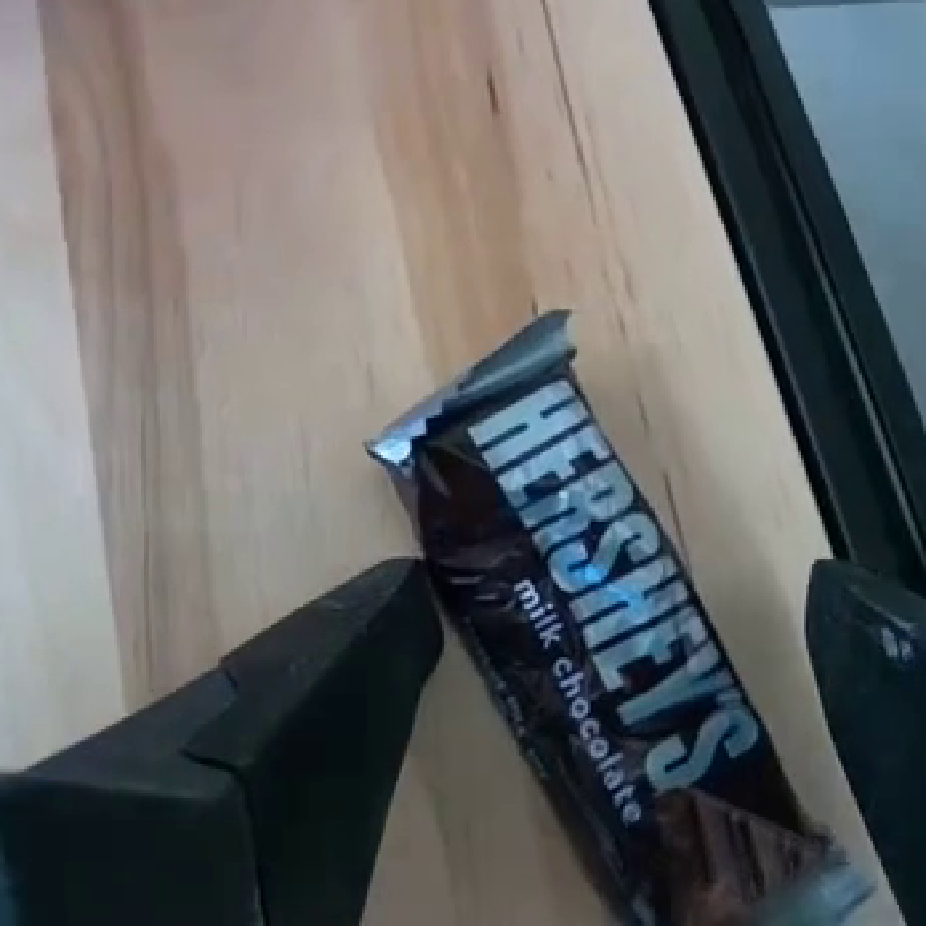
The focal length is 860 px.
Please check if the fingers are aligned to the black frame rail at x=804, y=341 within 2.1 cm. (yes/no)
No.

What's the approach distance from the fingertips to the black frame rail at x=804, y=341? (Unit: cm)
Roughly 3.4 cm ahead of the tips.

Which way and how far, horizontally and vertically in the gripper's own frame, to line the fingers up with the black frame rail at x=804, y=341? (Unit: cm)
It's 3.0 cm right and 2.6 cm up.

